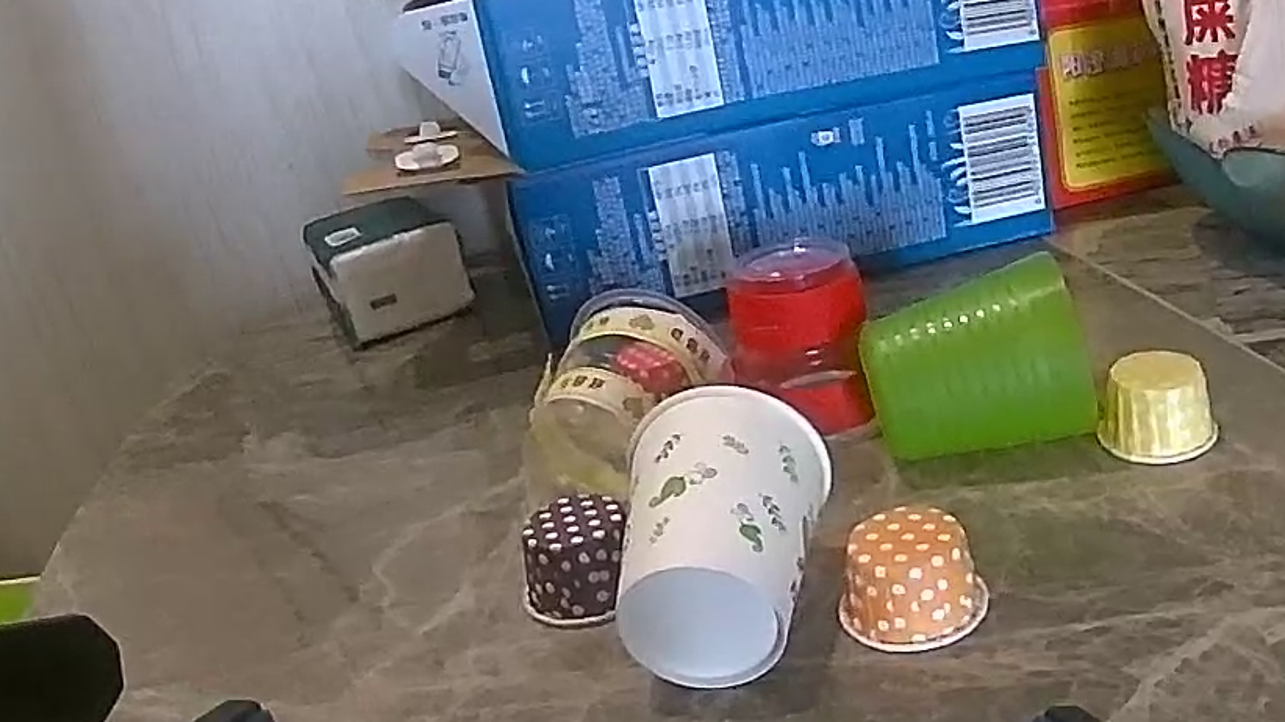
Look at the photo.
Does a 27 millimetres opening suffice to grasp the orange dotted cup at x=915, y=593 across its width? No
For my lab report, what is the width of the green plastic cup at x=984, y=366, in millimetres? Around 84 millimetres
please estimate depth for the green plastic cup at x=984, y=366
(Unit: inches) Around 16.9 inches
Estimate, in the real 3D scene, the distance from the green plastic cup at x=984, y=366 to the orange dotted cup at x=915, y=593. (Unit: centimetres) Around 11.5 centimetres
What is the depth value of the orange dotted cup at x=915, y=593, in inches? Around 14.0 inches
